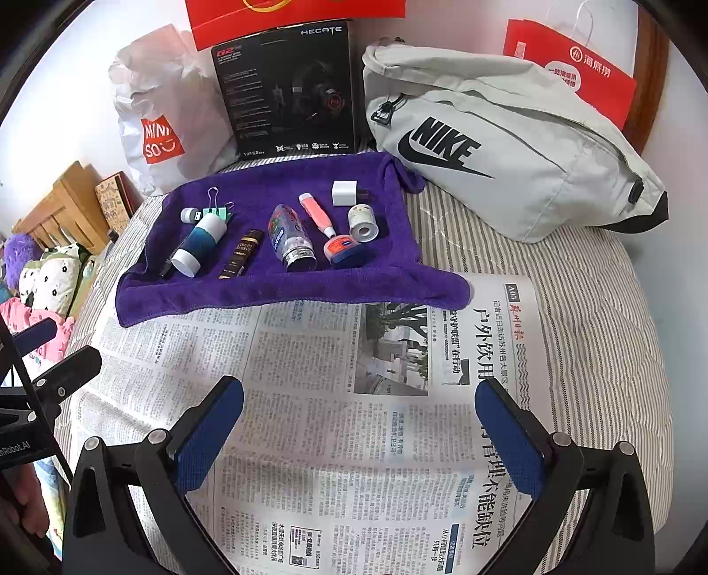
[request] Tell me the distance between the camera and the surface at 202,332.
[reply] 0.242 metres.
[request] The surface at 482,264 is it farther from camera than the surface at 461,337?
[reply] Yes.
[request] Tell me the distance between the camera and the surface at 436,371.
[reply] 0.213 metres.
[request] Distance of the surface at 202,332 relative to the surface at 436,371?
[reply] 0.225 metres.
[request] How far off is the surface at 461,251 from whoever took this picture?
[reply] 0.280 metres.
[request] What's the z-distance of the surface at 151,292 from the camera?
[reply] 0.231 metres.
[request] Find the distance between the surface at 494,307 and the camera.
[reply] 0.233 metres.
